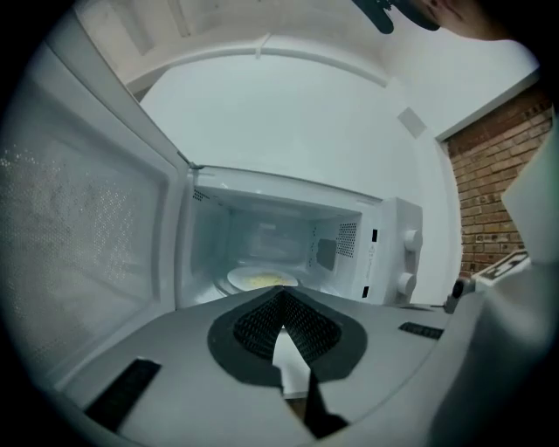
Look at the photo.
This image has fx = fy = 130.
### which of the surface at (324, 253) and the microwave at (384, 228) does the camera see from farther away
the surface at (324, 253)

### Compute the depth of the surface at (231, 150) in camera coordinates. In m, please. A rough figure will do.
roughly 0.55 meters

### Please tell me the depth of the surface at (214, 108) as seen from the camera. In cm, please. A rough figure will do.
roughly 57 centimeters

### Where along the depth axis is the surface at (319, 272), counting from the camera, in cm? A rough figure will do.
roughly 33 centimeters

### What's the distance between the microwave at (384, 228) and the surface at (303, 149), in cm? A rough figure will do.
roughly 53 centimeters

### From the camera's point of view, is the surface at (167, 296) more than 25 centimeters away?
no

